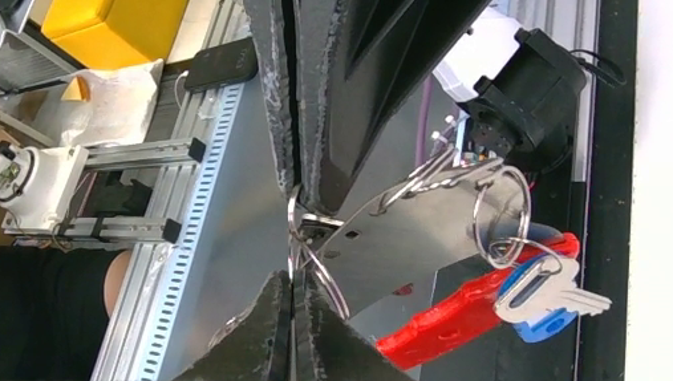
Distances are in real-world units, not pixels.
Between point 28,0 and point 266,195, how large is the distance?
349 mm

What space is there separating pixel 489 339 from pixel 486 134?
179 millimetres

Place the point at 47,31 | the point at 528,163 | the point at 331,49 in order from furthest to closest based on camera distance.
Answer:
the point at 47,31 > the point at 528,163 > the point at 331,49

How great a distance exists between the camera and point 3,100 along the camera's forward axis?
304.9cm

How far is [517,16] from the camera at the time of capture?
64.4 centimetres

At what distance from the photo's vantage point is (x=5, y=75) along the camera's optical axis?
294.3 cm

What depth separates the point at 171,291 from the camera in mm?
737

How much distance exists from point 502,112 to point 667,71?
20.3cm

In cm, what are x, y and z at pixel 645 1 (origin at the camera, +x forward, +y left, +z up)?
(58.0, -29.9, 18.3)

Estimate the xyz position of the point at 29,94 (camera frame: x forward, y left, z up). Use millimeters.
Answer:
(2994, 1654, 516)

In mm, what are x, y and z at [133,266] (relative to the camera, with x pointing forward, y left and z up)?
(798, 291, -108)

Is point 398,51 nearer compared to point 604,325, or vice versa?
point 398,51

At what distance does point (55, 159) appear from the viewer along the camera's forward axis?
36.30 inches

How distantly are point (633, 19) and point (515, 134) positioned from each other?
0.225 m

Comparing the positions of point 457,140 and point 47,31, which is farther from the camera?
point 47,31

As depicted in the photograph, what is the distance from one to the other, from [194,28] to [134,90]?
37.7 cm

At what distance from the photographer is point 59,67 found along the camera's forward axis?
272.3cm

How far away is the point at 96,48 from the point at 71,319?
1785 millimetres

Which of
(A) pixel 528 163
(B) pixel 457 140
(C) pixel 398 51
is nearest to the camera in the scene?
(C) pixel 398 51

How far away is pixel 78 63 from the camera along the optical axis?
261.4 cm

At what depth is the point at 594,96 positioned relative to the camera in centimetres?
56.2

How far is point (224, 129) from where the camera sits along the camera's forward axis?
81.8 cm

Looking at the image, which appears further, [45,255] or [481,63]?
[45,255]
